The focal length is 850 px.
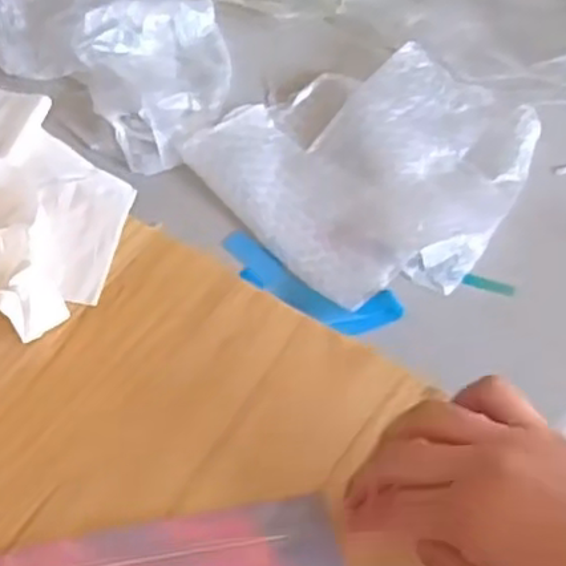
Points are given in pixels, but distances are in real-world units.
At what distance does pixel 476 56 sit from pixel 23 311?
110.5 centimetres

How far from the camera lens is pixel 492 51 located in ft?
4.721

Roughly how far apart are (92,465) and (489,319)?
81.8 centimetres

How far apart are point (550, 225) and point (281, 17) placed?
1.829 ft

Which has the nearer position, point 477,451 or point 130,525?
point 477,451

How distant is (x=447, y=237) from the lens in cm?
119.1

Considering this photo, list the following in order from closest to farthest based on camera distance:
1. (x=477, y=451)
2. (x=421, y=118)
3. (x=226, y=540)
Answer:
(x=477, y=451) → (x=226, y=540) → (x=421, y=118)

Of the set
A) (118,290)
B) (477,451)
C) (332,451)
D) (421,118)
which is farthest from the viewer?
(421,118)

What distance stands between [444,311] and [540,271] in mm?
137

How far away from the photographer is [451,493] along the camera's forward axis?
409 mm

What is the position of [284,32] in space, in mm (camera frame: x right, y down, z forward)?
(-2, -404, 1442)

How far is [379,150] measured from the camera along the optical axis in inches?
50.20

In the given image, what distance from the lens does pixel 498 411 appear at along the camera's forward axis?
1.440ft

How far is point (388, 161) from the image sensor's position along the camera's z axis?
125.6 centimetres

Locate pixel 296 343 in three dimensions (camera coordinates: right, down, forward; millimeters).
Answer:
(8, 38, 533)

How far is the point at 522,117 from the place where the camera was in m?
1.342

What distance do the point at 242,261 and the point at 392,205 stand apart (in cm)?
22.3

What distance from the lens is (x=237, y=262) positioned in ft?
3.880

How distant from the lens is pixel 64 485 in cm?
46.5

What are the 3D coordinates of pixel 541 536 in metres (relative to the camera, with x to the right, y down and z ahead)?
(0.113, 0.112, 0.385)

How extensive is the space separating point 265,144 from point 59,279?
74.8 centimetres

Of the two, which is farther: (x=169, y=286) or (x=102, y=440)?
(x=169, y=286)

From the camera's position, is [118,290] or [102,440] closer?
[102,440]
